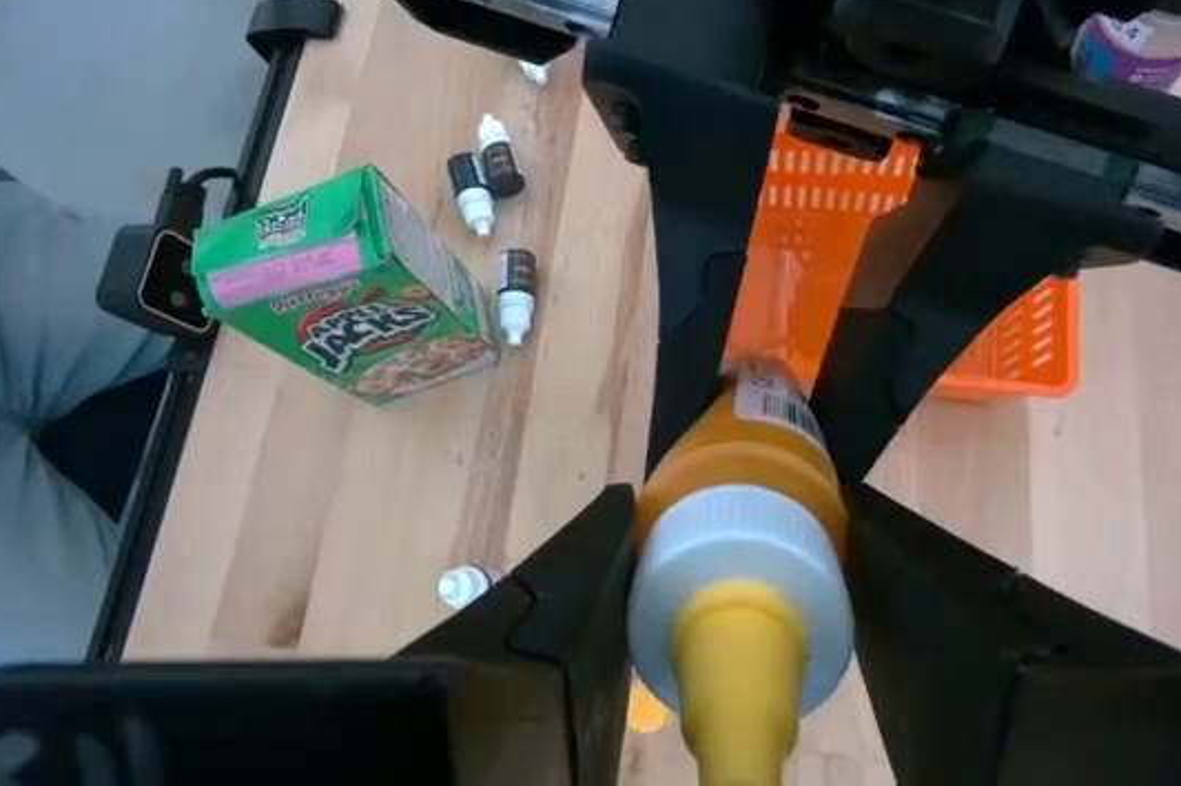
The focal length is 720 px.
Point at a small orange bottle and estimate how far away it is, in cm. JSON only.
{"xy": [741, 609], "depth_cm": 7.8}
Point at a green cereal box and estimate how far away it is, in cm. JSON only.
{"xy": [329, 275], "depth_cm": 25.4}
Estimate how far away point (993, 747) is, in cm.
6.3
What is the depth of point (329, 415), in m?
0.371
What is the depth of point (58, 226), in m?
0.709
